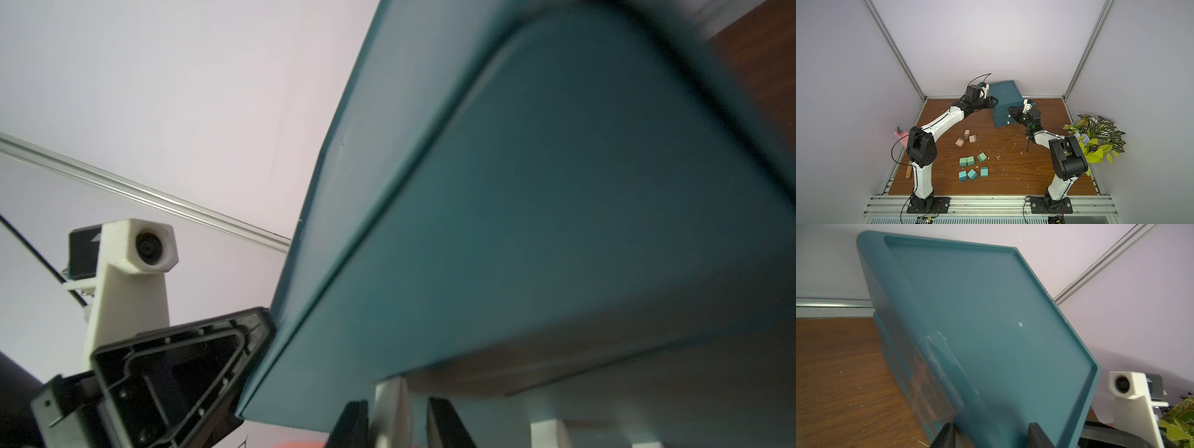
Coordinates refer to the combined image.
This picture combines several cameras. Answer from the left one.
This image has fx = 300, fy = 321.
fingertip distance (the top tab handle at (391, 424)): 1.0 cm
